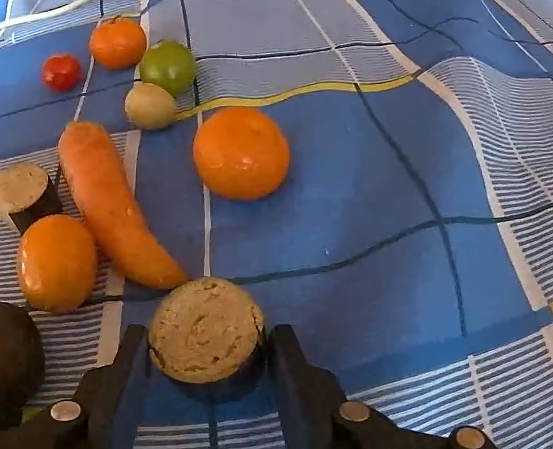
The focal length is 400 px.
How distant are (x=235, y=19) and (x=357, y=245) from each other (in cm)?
20.8

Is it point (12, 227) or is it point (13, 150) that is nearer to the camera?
point (12, 227)

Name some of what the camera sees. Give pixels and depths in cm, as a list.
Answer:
- dark-skinned cut chunk (206, 339): 10.8 cm
- blue checked cloth (476, 178): 16.2 cm

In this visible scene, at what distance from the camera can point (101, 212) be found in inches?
5.78

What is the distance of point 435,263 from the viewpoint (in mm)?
137

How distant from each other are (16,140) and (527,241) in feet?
0.94

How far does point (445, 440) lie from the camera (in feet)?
0.25

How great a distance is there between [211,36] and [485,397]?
26.0 cm

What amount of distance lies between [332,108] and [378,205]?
72mm

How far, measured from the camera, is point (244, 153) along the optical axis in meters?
0.16

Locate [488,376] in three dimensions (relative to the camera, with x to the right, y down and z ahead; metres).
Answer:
(0.078, 0.053, 0.122)

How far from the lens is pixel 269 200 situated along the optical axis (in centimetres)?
17.0

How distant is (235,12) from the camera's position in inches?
10.90

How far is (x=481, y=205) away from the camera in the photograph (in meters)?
0.16

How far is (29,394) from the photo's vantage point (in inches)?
4.45

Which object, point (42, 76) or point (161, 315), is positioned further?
point (42, 76)

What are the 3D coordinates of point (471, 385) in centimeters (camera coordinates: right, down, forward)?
(7.1, 5.5, 12.1)

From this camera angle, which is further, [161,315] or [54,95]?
[54,95]
